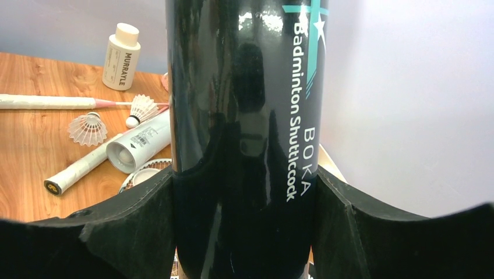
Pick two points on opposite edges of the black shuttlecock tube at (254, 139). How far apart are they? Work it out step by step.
Real size: about 5.8 cm
Endpoints: (172, 139), (318, 139)
Size in the image = 318 - 172 = 146 px
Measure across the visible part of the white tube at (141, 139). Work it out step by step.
Real size: about 6.2 cm
Endpoints: (134, 128), (152, 156)
Size in the image = sqrt((152 - 134)^2 + (156 - 128)^2) = 33 px
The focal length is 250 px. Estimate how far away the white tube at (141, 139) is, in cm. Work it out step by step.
Depth = focal length * real size / size in the image = 250 * 6.2 / 33 = 47.0 cm
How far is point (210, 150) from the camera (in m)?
0.09
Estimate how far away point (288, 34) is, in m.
0.08
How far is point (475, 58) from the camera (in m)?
0.50
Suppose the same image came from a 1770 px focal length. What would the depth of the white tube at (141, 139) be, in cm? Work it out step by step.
Depth = focal length * real size / size in the image = 1770 * 6.2 / 33 = 332.5 cm
